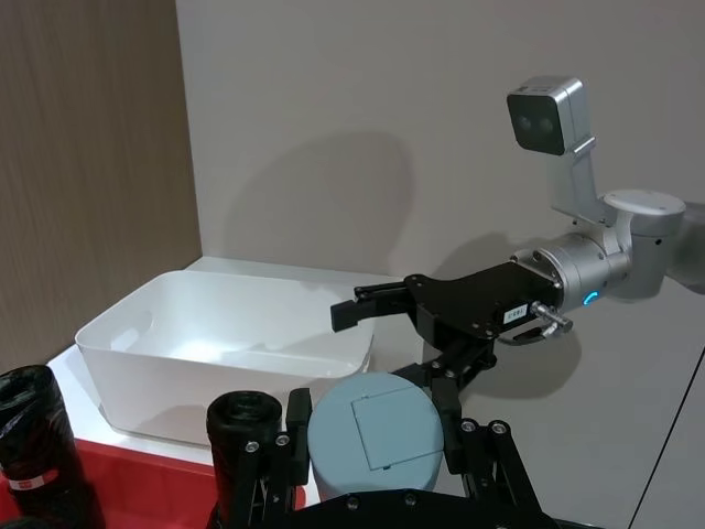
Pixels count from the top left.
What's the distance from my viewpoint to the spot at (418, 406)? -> 0.164 metres
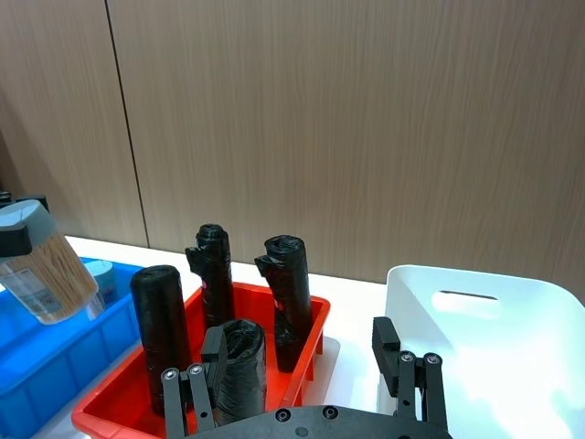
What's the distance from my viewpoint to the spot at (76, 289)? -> 0.265 metres
